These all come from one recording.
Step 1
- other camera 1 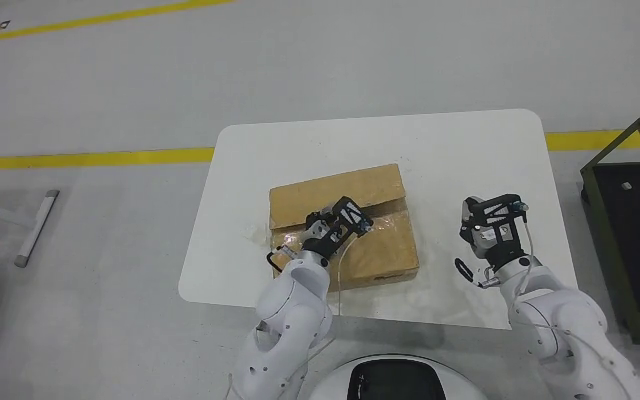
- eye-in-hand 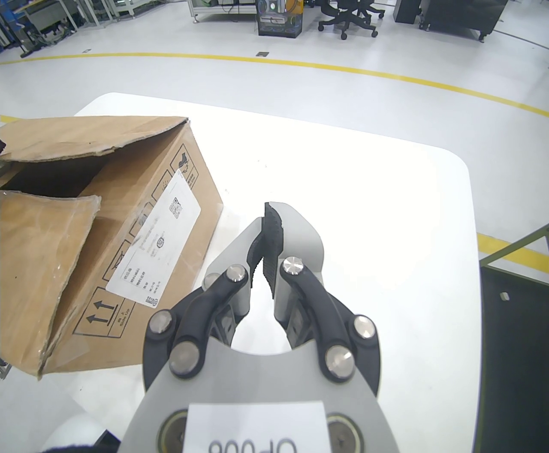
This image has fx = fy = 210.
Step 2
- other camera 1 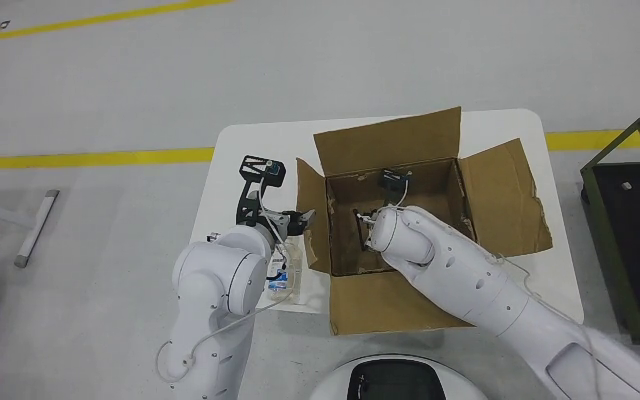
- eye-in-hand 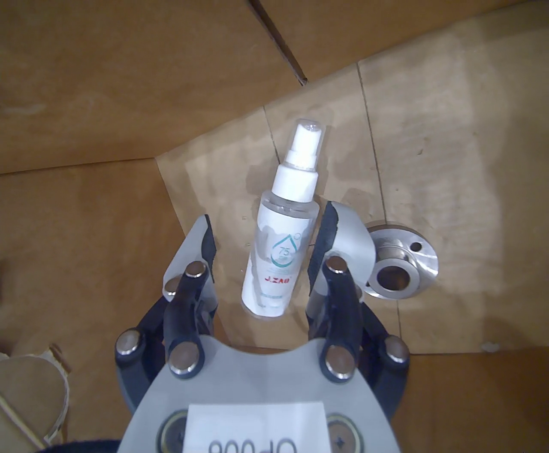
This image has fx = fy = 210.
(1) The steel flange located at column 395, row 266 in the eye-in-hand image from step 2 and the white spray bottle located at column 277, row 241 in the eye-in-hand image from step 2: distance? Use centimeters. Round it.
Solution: roughly 8cm
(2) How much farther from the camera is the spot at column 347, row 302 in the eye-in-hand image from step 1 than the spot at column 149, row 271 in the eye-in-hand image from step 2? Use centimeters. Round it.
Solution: 10cm
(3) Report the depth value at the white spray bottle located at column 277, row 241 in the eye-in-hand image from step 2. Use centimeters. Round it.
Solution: roughly 12cm
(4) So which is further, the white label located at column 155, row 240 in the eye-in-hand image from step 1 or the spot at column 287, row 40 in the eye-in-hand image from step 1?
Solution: the spot at column 287, row 40 in the eye-in-hand image from step 1
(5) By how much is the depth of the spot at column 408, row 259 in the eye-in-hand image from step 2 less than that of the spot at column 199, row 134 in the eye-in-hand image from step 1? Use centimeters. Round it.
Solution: 34cm
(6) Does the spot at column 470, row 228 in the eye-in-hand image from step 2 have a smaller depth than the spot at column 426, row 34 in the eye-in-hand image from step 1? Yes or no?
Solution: yes
